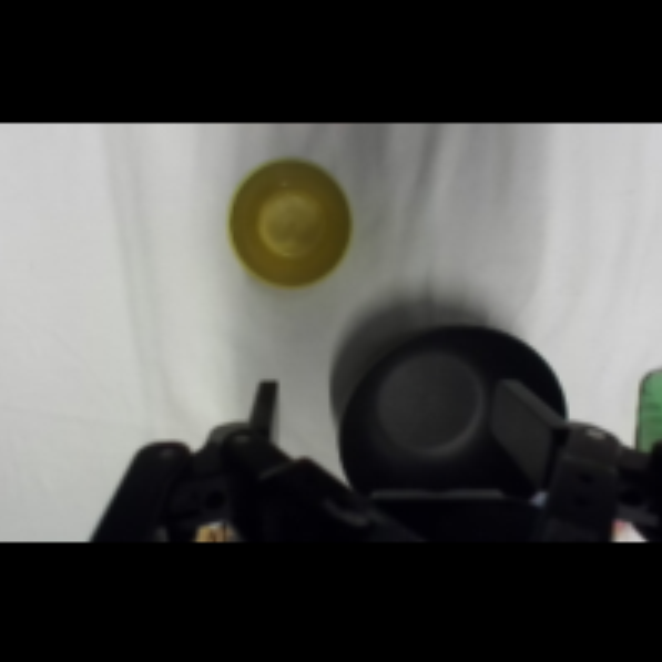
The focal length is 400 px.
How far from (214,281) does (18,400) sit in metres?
0.211

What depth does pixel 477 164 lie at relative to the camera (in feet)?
1.069

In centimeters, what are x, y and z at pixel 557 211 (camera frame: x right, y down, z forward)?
(18.5, -9.8, 33.8)

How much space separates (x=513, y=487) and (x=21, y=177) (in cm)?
46.9

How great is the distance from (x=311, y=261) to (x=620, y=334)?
28.1cm

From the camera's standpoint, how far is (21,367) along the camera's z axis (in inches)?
13.55

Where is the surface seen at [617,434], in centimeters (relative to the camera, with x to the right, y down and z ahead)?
(27.1, 9.8, 39.0)

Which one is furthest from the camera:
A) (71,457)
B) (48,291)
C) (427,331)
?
(71,457)

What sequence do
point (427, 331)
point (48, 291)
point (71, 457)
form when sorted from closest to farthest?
point (427, 331) → point (48, 291) → point (71, 457)

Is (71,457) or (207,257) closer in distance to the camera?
(207,257)

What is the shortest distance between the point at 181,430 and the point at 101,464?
0.277ft

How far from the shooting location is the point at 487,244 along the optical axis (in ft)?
1.118

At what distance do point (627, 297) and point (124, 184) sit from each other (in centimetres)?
43.0

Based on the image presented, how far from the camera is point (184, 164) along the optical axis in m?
0.314

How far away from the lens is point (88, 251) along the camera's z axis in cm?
32.5

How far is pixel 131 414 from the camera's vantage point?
35.9 centimetres

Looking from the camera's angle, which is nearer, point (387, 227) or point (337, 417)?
point (387, 227)

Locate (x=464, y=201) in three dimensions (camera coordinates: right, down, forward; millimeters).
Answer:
(107, -105, 332)

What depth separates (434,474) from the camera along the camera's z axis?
0.366m

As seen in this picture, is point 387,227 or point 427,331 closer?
point 427,331

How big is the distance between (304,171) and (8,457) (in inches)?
14.72

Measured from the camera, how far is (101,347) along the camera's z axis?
1.127ft

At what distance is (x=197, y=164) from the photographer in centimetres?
31.4
